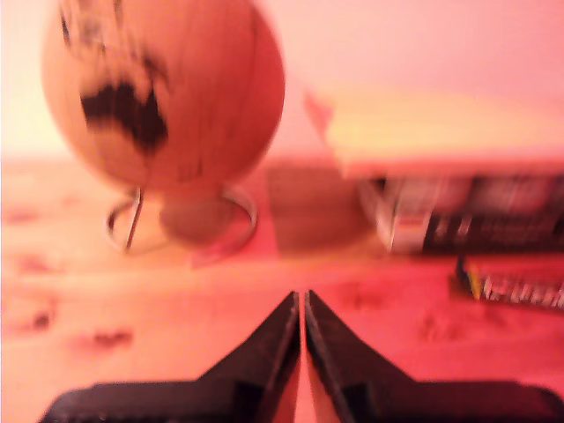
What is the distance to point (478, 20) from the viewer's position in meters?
0.709

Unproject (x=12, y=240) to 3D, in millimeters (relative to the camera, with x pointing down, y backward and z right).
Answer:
(25, -492, -343)

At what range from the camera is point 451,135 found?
444mm

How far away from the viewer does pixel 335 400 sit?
0.265 feet

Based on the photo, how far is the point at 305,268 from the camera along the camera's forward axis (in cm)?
46.1

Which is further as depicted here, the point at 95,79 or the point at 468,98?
the point at 468,98

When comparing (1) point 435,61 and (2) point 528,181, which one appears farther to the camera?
(1) point 435,61

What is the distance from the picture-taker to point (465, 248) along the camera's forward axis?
19.80 inches

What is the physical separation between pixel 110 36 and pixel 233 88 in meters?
0.107

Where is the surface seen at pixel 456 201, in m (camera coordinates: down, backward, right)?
(-0.022, -0.474, 0.195)

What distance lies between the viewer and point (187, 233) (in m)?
0.516

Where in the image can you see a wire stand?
(134,220)

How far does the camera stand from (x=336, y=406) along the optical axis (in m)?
0.080

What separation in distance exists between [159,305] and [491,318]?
33.2 centimetres

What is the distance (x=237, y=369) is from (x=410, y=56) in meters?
0.755

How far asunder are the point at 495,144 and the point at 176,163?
32.5 centimetres

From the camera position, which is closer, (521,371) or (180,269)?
(521,371)

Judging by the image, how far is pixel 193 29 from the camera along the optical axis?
1.091ft
